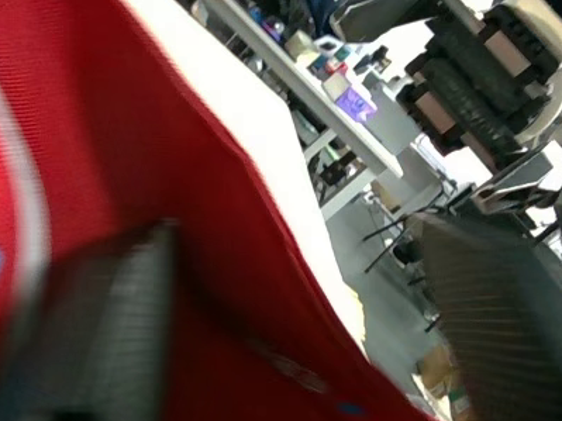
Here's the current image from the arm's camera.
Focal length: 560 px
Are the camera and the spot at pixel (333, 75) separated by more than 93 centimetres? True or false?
True
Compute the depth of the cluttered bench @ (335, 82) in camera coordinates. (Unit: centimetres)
118.8
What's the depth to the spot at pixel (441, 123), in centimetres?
23.9
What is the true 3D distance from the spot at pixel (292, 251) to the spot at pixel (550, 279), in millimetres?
36
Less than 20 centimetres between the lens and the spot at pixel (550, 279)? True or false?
True
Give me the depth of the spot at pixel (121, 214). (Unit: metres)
0.090
